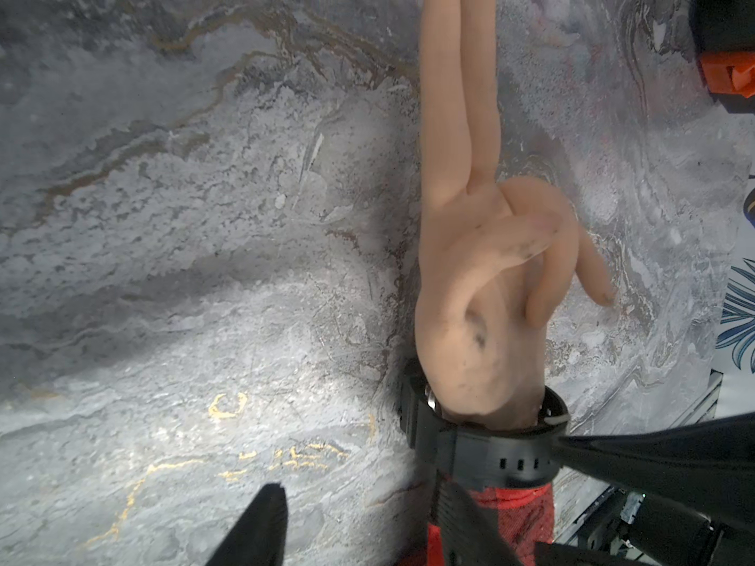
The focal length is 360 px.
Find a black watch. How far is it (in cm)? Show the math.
Position in the image: (484, 459)
Edge pixels: (401, 415), (551, 447)
Span in the image = √((551 - 401)² + (447 - 415)²) = 153 px
True span ≈ 6.8 cm
Distance from the camera = focal length × true span / span in the image = 360 × 6.8 / 153 = 16.0 cm
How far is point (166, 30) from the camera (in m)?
0.109
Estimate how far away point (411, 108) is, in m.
0.161
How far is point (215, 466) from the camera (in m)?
0.145
